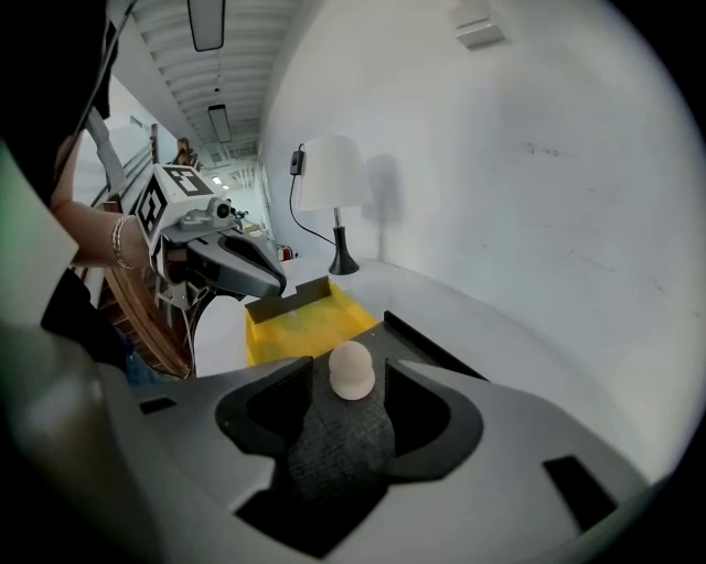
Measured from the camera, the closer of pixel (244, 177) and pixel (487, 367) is pixel (487, 367).
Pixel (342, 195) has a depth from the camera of 347 mm.
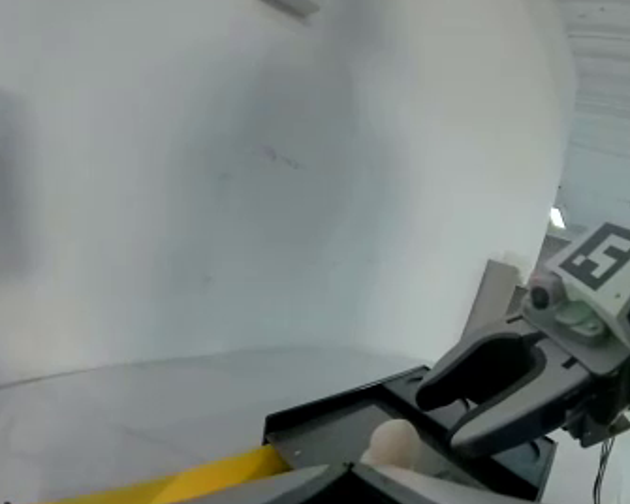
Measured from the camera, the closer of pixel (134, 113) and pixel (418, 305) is pixel (134, 113).
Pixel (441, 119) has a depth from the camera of 644 mm.
